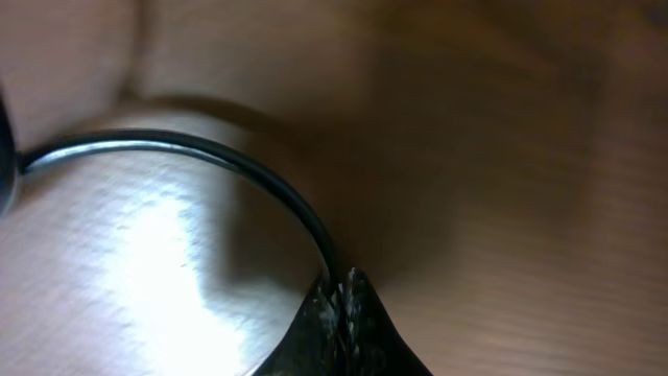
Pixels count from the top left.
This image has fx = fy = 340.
Input: Point (128, 106): less than 0.1 m from camera?
A) No
B) Yes
Output: B
Input: please estimate depth for point (363, 197)
A) 0.09 m
B) 0.23 m
C) 0.15 m
D) 0.06 m
Output: A
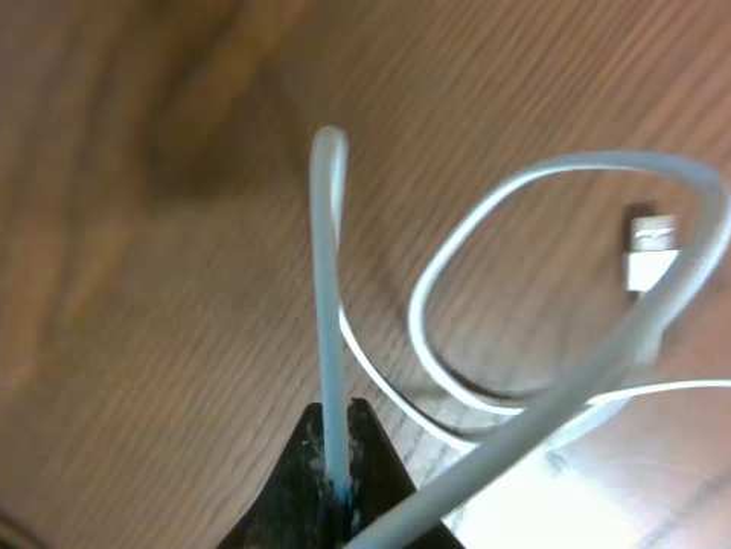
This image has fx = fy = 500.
Input: Point (638, 410): less than 0.09 m from camera?
A) No
B) Yes
Output: A
Input: please estimate depth for point (256, 148)
A) 0.18 m
B) 0.31 m
Output: A
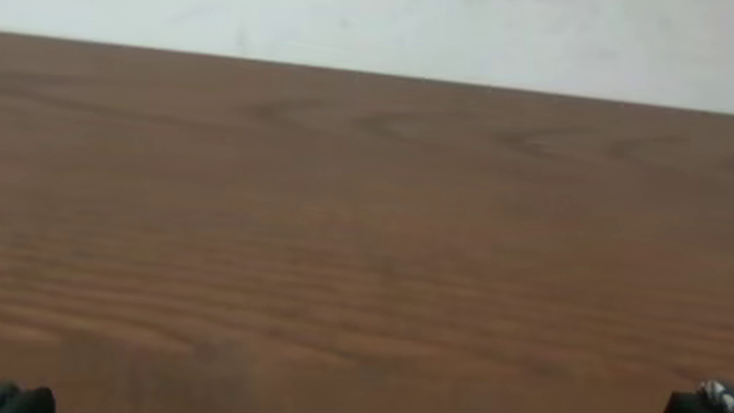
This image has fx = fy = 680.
Input: Point (426, 372): less than 0.6 m from camera?
A) Yes
B) No
Output: A
Input: please estimate depth for point (137, 252)
A) 0.90 m
B) 0.36 m
C) 0.57 m
D) 1.44 m
Output: B
